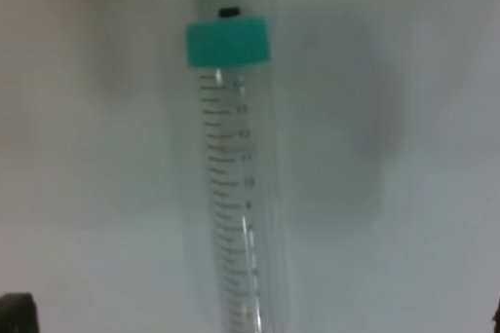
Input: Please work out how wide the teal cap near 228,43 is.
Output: 1.2 cm.
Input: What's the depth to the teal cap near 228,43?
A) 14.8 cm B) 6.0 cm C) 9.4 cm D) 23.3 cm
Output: A
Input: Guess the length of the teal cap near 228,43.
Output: 2.1 cm.
